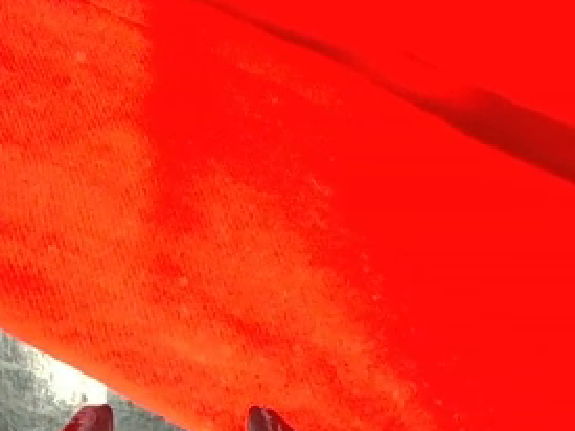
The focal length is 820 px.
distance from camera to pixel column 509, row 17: 20.3 centimetres
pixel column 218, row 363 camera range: 23.0 centimetres
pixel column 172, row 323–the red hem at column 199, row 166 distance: 4.5 centimetres
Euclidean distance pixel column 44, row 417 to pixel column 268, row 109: 11.9 centimetres
